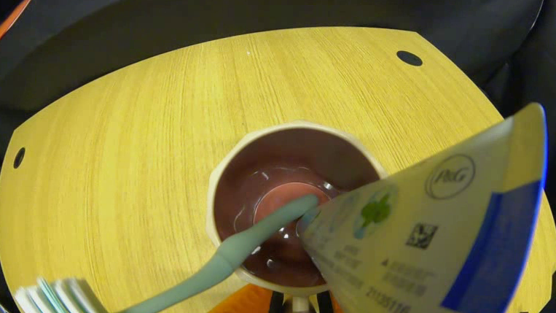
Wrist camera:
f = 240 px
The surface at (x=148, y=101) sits 33.1 centimeters from the camera.
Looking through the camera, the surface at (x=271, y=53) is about 36.9 centimeters away.
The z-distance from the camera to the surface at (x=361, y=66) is 35.5 centimeters.
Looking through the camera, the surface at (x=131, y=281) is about 20.9 centimeters away.
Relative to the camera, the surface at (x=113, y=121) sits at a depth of 31.8 centimeters.
